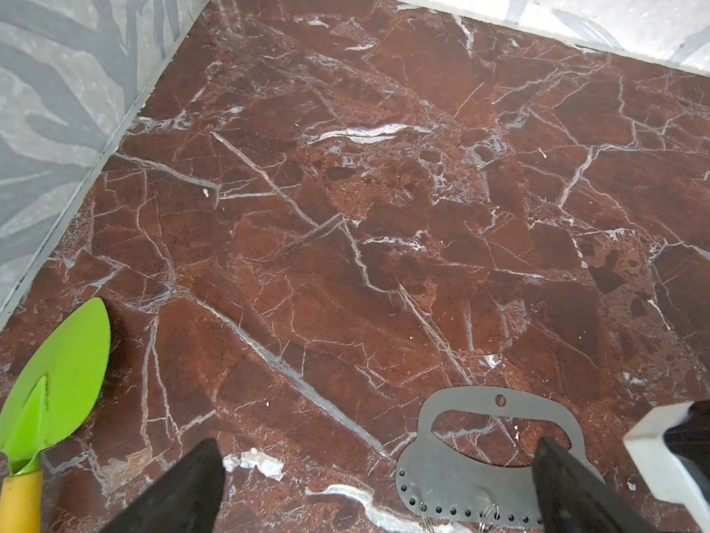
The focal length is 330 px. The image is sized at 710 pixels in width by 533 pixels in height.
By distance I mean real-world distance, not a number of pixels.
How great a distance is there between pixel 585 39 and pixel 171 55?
19.22 inches

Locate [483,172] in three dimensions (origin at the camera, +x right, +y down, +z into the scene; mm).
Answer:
(125, -85, 314)

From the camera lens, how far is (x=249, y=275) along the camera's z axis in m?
0.28

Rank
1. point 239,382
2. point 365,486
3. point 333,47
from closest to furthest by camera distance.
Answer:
point 365,486
point 239,382
point 333,47

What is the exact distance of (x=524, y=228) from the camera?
0.961 feet

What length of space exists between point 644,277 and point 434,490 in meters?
0.25

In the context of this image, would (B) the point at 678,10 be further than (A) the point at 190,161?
Yes

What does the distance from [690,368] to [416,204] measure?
10.15 inches

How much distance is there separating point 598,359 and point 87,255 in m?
0.43

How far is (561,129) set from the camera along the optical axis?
0.33m

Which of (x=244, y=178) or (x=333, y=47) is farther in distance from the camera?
(x=333, y=47)

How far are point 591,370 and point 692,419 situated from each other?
14.1 cm

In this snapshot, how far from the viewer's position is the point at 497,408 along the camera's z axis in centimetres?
24.4

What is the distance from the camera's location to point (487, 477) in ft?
0.75

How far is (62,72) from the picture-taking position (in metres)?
0.33

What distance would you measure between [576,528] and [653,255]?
1.021 feet

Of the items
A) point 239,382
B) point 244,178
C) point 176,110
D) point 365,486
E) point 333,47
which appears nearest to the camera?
point 365,486

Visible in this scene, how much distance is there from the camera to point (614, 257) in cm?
28.2

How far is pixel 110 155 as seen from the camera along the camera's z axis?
0.32 meters

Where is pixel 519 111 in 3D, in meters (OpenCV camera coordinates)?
(0.174, -0.152, 0.338)

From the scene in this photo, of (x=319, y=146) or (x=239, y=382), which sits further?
(x=319, y=146)

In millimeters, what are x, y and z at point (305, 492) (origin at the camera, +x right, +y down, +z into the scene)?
(-33, 146, 230)

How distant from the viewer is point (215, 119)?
337 millimetres
